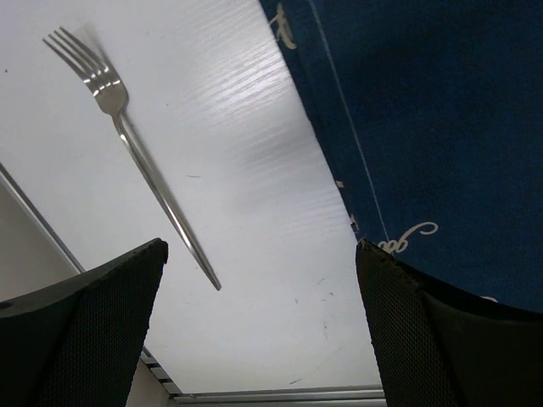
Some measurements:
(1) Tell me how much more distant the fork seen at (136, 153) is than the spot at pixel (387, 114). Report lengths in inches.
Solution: 2.2 inches
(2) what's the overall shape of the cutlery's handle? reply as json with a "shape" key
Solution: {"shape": "long, thin and straight"}
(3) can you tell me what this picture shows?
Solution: a metal fork lies on a scuffed white surface next to a dark blue cloth with cream lettering, with two dark gripper fingers at the bottom edge.
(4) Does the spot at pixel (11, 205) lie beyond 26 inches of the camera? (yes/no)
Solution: no
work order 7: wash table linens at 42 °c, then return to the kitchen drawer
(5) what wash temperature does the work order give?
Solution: the work order says to wash at 42 °c.
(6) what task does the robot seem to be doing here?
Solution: probably picking up or placing cutlery
